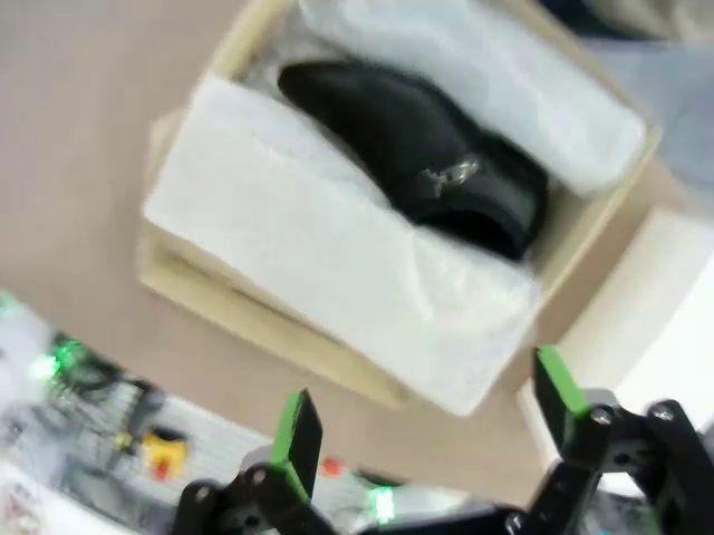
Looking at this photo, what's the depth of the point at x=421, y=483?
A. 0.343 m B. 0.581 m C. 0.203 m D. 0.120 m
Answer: B
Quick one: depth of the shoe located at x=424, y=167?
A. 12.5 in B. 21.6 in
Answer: A
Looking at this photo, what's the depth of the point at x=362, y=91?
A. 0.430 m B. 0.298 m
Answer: B
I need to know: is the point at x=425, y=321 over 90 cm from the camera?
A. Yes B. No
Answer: B
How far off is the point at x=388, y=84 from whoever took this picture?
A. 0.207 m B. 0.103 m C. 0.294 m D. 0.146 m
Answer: C
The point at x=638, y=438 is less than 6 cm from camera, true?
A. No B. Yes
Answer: A
